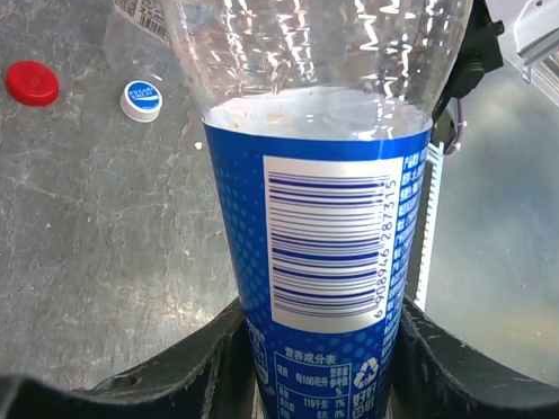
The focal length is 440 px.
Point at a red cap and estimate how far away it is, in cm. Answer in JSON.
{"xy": [33, 85], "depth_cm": 31.3}
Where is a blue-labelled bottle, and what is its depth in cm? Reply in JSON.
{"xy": [316, 68], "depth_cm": 7.0}
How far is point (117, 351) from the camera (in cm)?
30.4
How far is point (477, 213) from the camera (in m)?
0.580
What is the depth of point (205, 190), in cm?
37.6
